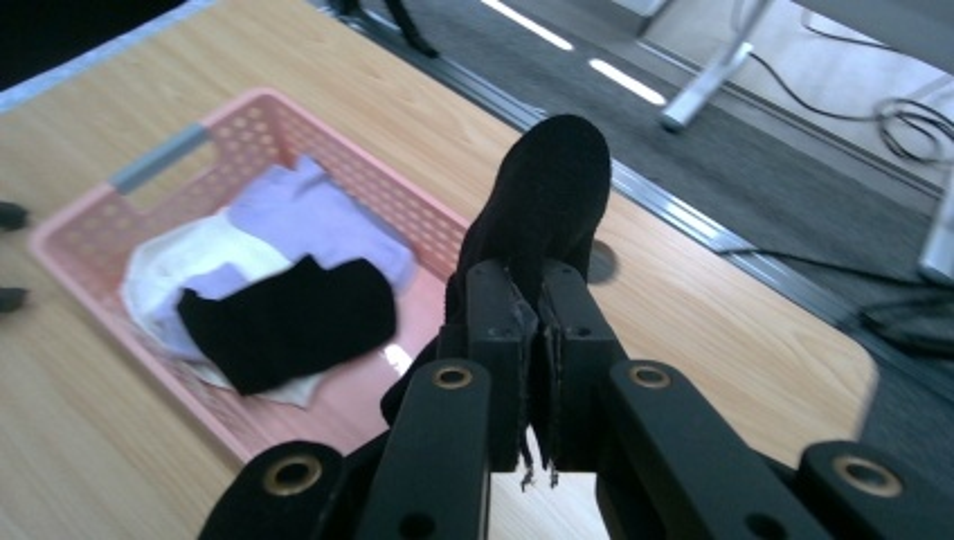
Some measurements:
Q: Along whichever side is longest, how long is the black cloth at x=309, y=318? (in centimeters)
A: 14.6cm
